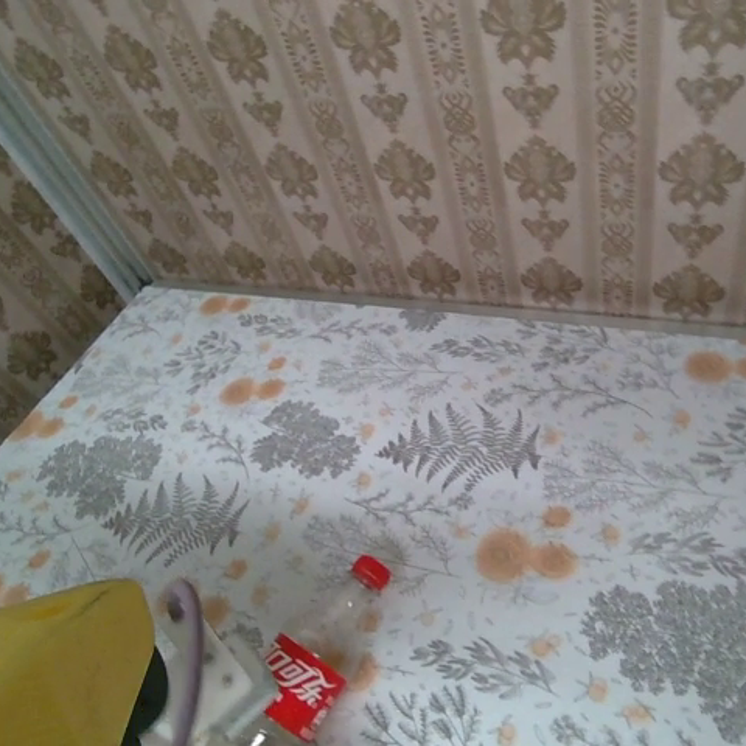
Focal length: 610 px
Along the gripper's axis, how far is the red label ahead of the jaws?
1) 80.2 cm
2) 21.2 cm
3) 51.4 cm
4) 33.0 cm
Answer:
2
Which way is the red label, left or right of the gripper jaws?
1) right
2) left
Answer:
2
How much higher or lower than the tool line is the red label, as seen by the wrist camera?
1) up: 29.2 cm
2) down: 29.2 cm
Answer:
2
